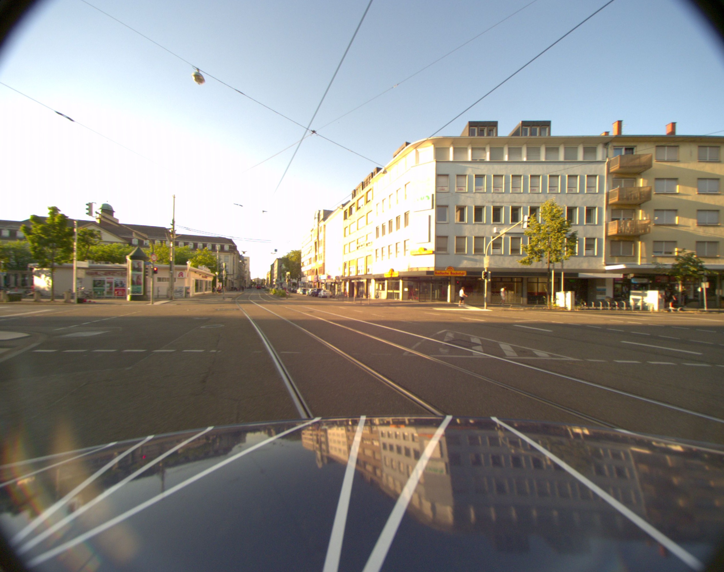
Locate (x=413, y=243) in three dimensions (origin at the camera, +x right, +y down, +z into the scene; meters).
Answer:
(5.15, -4.69, 26.29)

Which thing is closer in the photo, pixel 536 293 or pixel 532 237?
pixel 532 237

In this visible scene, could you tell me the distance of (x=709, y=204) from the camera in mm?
24613

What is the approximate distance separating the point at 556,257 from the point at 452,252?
27.3 feet

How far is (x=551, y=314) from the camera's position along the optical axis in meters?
18.6

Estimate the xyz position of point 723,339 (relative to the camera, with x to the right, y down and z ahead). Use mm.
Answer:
(13455, 1890, 9489)

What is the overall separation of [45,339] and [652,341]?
20.1 meters

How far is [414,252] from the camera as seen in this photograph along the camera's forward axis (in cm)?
2620

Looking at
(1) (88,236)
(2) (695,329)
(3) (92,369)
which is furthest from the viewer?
(1) (88,236)

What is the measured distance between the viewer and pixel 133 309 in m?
17.6

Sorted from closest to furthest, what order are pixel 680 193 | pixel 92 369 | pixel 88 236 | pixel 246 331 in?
1. pixel 92 369
2. pixel 246 331
3. pixel 680 193
4. pixel 88 236

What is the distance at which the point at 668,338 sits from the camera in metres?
9.49

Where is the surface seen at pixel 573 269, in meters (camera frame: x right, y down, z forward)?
(20.59, -1.86, 24.92)

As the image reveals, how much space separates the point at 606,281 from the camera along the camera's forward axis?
24.8 m

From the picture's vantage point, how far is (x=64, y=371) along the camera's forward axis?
5040 millimetres

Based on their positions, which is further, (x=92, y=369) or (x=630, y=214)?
(x=630, y=214)

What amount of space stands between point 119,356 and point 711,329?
73.2 feet

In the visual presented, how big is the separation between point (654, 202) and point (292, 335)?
36045 millimetres

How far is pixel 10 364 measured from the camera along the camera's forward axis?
543cm

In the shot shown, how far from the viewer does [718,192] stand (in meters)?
24.6

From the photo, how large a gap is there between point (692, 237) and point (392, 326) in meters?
34.2

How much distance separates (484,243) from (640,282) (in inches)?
612

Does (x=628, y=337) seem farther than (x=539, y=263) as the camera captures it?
No
